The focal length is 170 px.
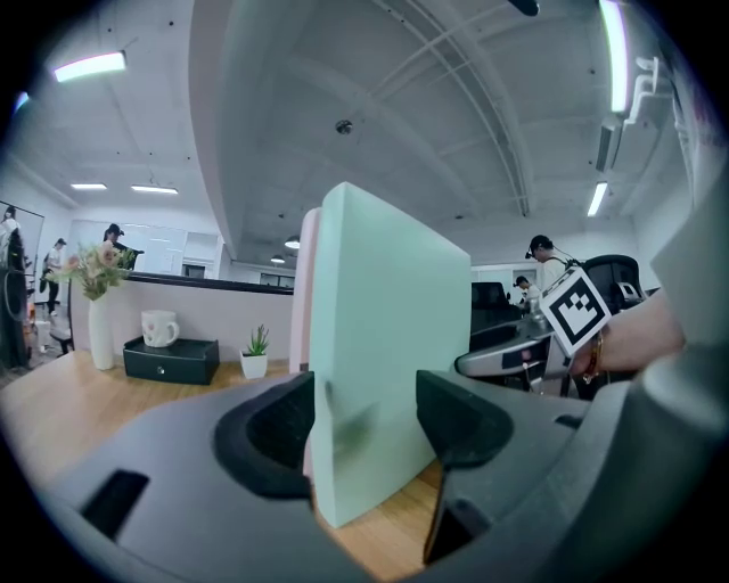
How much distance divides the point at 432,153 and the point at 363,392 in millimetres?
3541

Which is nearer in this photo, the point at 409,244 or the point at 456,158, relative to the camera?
the point at 409,244

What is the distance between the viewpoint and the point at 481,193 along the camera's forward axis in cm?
313.7

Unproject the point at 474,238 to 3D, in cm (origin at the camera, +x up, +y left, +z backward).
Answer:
(142.5, -310.2, -430.8)

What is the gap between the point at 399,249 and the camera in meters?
0.141

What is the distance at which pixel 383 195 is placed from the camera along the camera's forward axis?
149.19 inches

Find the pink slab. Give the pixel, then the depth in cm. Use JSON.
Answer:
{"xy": [304, 297], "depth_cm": 14.5}

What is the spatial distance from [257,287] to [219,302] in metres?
0.133

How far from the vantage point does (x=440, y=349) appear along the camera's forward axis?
0.173 meters

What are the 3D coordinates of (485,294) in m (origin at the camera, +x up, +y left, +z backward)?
(-0.038, -0.782, -0.982)

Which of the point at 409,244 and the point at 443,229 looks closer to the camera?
the point at 409,244

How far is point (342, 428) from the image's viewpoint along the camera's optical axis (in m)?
0.098

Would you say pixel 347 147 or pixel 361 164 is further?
pixel 361 164

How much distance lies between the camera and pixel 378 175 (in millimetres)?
3159

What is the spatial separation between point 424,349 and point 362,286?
0.092 metres

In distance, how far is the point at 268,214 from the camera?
408.7 centimetres

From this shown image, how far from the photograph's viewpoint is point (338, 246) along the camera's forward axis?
0.113 meters

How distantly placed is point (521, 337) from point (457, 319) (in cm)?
8.3
